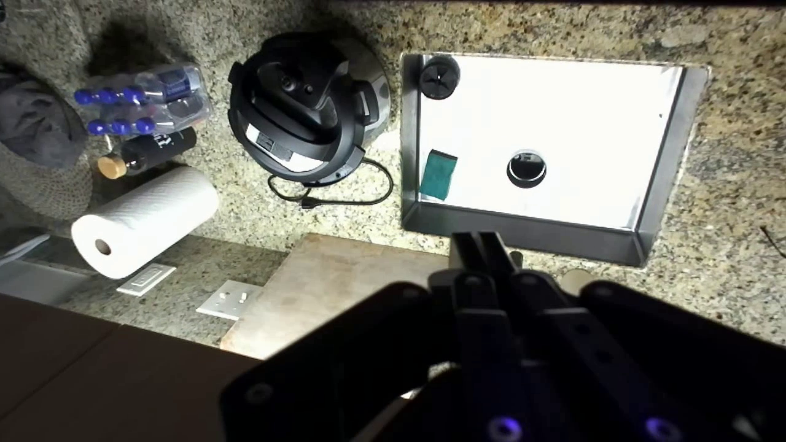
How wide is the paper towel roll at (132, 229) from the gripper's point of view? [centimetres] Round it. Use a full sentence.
The breadth of the paper towel roll at (132, 229) is about 15 cm.

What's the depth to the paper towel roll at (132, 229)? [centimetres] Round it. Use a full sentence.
The z-distance from the camera to the paper towel roll at (132, 229) is 94 cm.

